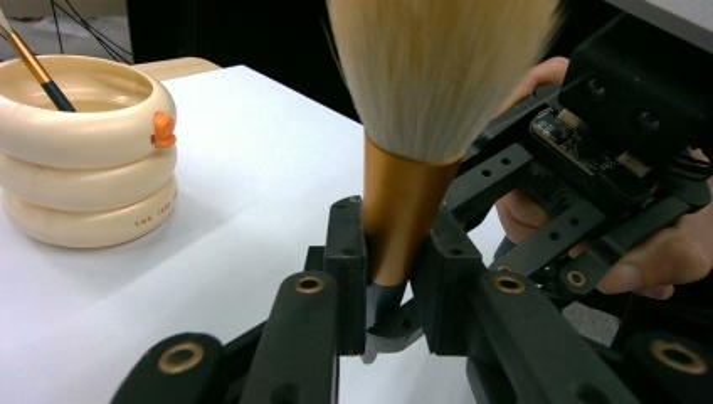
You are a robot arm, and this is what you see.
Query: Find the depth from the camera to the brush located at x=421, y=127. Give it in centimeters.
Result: About 5.4 cm.
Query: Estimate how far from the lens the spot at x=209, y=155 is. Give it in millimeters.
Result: About 362 mm.
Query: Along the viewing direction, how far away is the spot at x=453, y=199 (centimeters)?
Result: About 13.9 cm.
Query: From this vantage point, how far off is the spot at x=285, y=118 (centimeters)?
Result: About 46.4 cm.
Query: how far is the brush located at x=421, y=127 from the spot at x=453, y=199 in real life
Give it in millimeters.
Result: About 90 mm.
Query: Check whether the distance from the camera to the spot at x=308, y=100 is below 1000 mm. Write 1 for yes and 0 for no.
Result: 1
